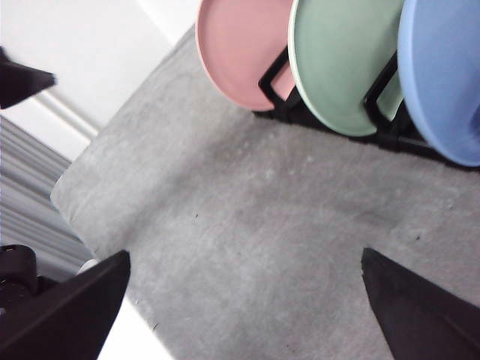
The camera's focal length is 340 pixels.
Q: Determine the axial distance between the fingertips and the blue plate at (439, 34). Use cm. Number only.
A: 20.0
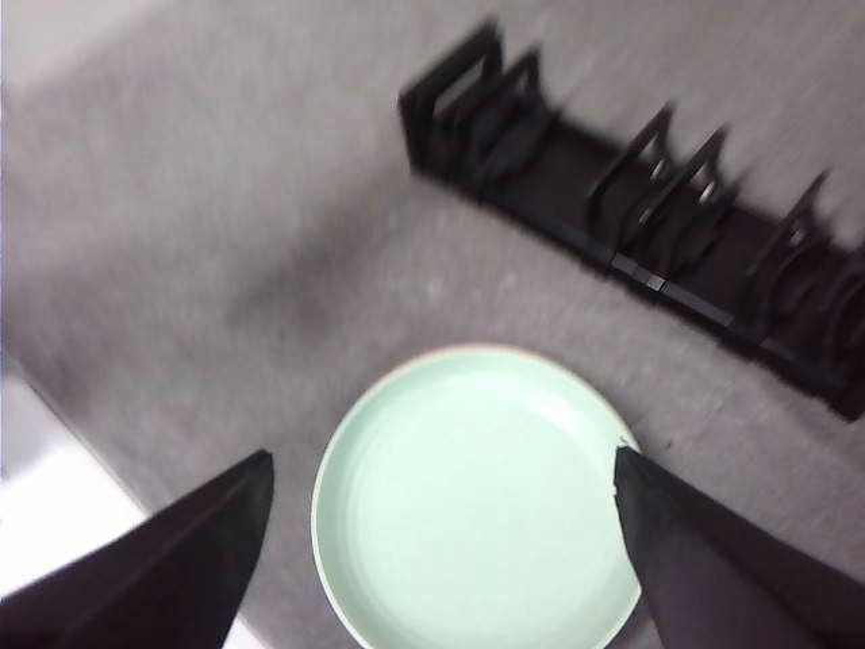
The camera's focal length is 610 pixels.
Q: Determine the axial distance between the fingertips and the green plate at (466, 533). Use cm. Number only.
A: 20.8
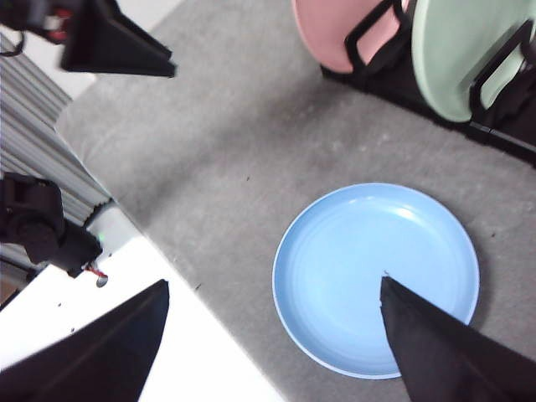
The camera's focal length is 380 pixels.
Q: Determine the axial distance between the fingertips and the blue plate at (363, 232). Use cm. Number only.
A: 27.2
